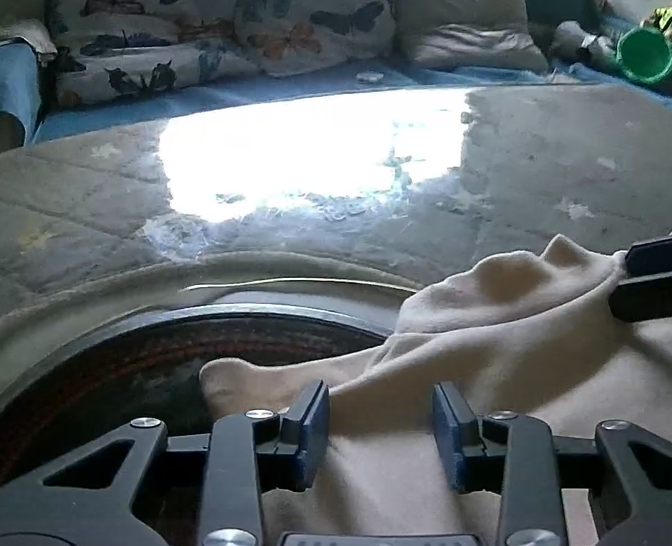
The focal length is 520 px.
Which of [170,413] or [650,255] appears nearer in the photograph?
[170,413]

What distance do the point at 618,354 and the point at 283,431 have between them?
0.13 metres

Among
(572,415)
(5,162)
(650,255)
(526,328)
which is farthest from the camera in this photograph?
(5,162)

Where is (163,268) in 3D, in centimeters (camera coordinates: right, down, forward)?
(-8.3, -0.2, 24.3)

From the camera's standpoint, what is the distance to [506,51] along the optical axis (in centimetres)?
171.2

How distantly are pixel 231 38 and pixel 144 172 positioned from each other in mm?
1359

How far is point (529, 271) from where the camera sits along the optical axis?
0.21 metres

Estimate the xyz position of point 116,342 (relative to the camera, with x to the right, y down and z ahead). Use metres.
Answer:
(-0.093, 0.029, 0.206)

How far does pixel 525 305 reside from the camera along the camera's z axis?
0.20m

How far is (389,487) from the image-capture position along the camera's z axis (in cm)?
13.3

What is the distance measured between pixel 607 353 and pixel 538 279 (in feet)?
0.16

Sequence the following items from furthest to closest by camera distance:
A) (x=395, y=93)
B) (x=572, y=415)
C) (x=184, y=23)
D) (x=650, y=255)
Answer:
(x=184, y=23), (x=395, y=93), (x=650, y=255), (x=572, y=415)

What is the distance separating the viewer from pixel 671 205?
32.8 centimetres

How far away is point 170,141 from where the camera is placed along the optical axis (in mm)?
356

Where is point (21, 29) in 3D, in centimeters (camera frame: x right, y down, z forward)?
(-94.8, -70.8, 121.8)

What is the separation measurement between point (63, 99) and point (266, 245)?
4.296 ft

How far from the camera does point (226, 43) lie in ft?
4.83

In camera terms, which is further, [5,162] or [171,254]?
[5,162]

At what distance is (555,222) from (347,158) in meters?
0.14

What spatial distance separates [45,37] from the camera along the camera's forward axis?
4.095ft

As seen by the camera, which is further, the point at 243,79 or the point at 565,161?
the point at 243,79

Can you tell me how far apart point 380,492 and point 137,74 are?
1434mm

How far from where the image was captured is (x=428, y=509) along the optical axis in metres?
0.13
